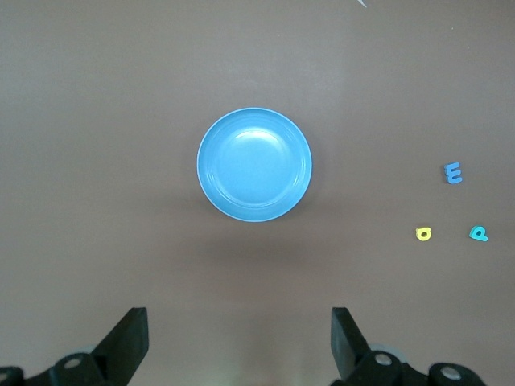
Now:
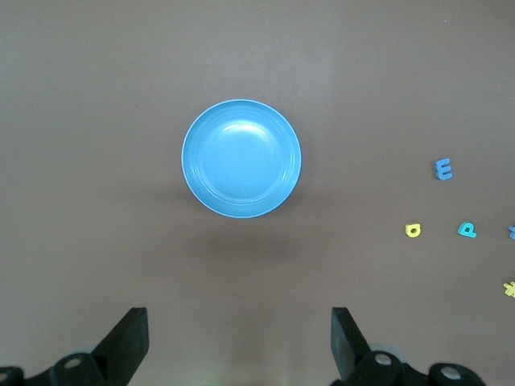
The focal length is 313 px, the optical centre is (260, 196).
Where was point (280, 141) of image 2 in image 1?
[291, 148]
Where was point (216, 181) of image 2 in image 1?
[230, 186]
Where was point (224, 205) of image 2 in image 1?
[237, 209]
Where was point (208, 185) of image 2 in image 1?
[221, 190]
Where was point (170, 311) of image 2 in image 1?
[185, 313]
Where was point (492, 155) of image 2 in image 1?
[502, 159]
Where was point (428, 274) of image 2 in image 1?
[439, 278]
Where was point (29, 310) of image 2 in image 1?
[52, 309]
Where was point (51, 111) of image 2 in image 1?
[74, 121]
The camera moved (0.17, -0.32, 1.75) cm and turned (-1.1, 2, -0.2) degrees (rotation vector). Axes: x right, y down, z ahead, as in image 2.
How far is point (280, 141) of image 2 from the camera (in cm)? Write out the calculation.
Same point in image 1: (291, 148)
Lens distortion: small
With the camera's turn undone = (291, 148) rotated by (1.1, -2, 0.2) degrees = (280, 142)
Parallax in y = 142 - 141 = 1 px, too small to triangulate
Depth by eye ~ 52.2 cm
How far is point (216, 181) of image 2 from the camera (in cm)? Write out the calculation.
Same point in image 1: (230, 186)
Lens distortion: small
With the camera's turn undone = (230, 186) rotated by (1.1, -2, 0.2) degrees = (219, 180)
Parallax in x = 219 - 216 = 3 px, too small to triangulate
Depth by eye ~ 53.7 cm
